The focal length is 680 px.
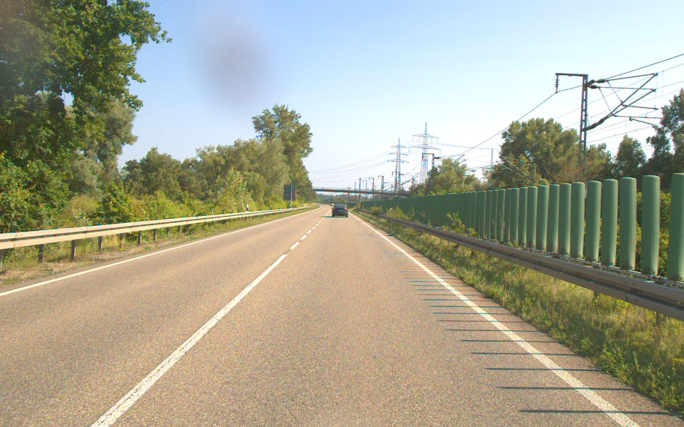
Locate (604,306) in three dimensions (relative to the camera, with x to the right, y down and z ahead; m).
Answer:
(3.68, 1.24, 9.43)

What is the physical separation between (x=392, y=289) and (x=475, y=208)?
8.16 meters

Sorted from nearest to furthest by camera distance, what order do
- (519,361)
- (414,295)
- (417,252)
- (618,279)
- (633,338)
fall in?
(519,361) → (633,338) → (618,279) → (414,295) → (417,252)

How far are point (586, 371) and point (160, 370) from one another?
12.7 ft

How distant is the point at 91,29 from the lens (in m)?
17.9

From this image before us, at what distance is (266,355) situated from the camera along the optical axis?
6.73 meters

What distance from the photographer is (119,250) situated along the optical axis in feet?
71.8

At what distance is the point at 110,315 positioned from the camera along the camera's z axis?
901 cm

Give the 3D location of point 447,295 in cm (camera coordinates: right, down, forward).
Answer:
(180, 133, 1152)

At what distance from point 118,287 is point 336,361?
6677 mm

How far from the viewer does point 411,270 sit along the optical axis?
15.9 metres

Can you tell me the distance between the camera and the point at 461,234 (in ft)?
65.4

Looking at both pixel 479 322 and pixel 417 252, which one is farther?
pixel 417 252

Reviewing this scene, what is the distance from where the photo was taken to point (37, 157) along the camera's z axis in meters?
22.2

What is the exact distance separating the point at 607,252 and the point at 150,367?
6.65 m

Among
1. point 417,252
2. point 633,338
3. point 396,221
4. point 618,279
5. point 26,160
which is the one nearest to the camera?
point 633,338

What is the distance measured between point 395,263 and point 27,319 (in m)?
10.5

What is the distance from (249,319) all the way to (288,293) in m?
2.58

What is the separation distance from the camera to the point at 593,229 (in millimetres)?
10385

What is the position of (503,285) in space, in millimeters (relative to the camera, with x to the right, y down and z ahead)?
(2773, 1183, 11584)

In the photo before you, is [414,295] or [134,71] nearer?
[414,295]

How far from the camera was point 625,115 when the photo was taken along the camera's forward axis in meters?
34.7

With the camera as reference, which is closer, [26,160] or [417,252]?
[26,160]
